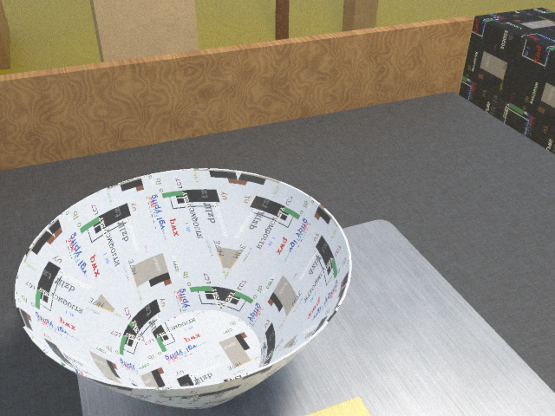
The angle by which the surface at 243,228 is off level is 60°.
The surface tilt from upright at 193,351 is 90°.
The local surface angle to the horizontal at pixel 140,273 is 58°.
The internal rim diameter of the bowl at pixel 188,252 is 238 millimeters.
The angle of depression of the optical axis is 35°.
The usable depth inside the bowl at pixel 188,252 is 114 millimeters.
